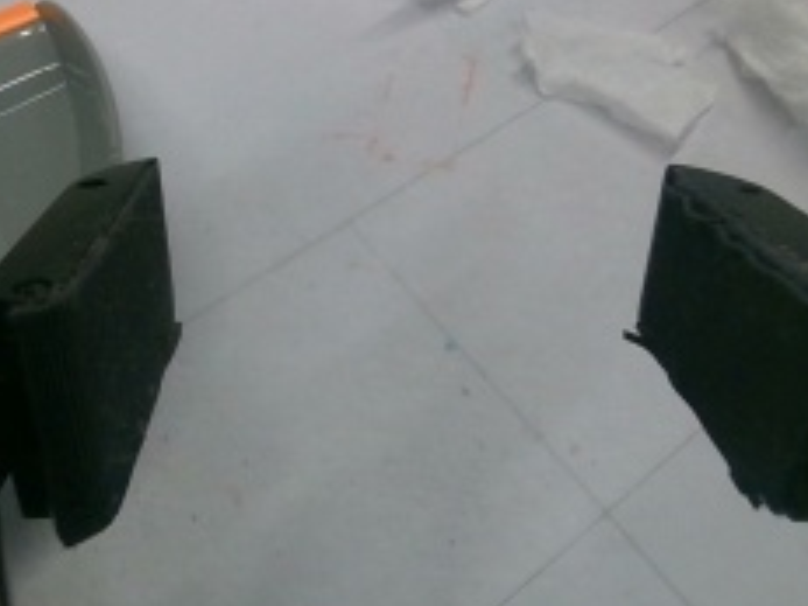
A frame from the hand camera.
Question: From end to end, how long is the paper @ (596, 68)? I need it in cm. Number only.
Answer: 5.5

